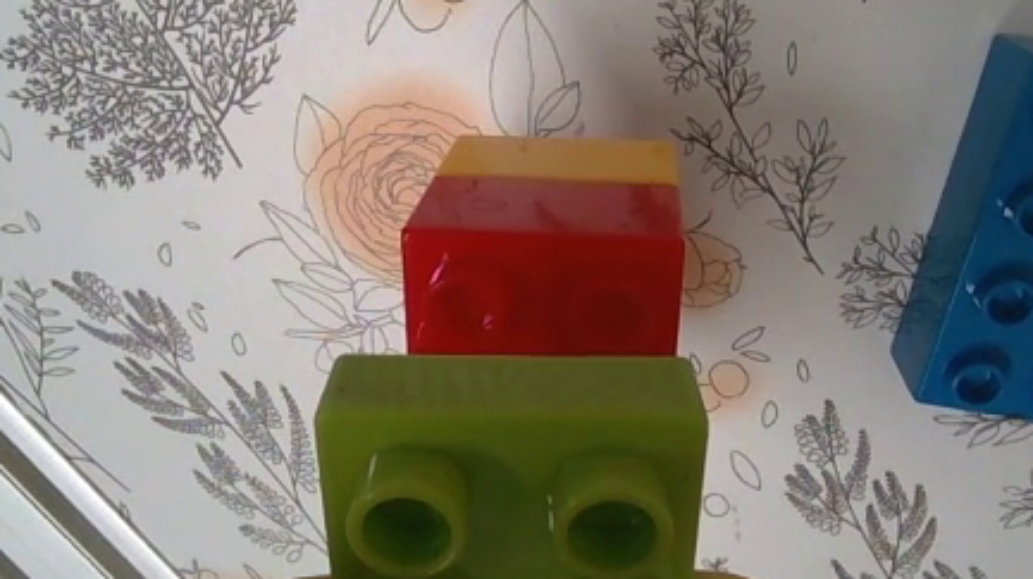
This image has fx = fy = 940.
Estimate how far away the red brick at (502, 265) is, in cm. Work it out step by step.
Actual size ≈ 3.1 cm
Edge pixels: (406, 265), (681, 265)
Size in the image = 681 - 406 = 275 px
Depth = focal length × actual size / size in the image = 940 × 3.1 / 275 = 10.6 cm
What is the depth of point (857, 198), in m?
0.173
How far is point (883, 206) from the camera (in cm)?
17.3
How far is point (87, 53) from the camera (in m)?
0.182
